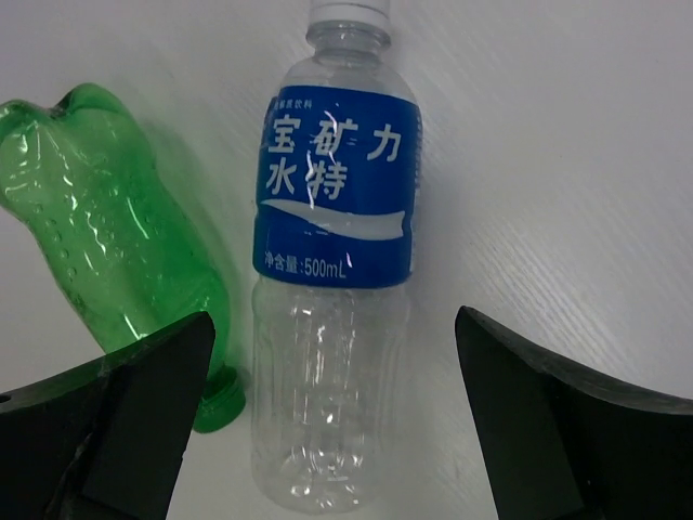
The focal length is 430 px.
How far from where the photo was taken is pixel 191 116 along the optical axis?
0.205 metres

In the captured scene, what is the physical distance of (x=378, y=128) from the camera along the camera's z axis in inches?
5.54

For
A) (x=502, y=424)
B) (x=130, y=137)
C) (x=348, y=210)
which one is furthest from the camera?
(x=130, y=137)

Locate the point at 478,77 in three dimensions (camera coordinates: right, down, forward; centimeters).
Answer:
(5.6, -8.1, 18.5)

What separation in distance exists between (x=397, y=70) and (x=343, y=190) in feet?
0.265

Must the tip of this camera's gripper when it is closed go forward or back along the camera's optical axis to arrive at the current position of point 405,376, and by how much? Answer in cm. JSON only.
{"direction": "forward", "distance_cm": 6.3}

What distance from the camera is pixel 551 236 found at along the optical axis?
19.2cm

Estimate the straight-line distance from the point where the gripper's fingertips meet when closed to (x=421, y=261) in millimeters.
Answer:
69

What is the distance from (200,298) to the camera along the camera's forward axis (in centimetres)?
18.8

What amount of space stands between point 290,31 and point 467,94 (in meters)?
0.084

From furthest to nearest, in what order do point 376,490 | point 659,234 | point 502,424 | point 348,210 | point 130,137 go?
point 376,490 → point 659,234 → point 130,137 → point 348,210 → point 502,424

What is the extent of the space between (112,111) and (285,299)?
108mm

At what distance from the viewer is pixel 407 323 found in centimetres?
20.7

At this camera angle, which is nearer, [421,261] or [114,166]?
[114,166]

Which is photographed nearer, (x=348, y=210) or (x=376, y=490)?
(x=348, y=210)

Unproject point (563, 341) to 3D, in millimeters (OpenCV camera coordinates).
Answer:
(100, 37, 199)

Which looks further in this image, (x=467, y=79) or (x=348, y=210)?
(x=467, y=79)

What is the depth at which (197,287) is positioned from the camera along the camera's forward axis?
7.33 inches

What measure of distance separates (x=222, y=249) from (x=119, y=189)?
61mm

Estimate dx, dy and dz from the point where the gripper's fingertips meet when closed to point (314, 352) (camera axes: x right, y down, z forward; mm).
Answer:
(-12, 26, 66)

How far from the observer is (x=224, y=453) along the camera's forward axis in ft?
0.765

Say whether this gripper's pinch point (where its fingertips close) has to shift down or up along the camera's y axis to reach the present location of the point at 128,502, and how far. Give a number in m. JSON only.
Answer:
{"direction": "down", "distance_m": 0.033}

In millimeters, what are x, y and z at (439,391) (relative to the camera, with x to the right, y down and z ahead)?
(45, 63, 211)

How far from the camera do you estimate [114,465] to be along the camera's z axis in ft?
0.286

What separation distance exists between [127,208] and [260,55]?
3.64 inches

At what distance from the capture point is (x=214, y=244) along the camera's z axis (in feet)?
0.699

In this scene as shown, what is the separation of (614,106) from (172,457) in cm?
21.1
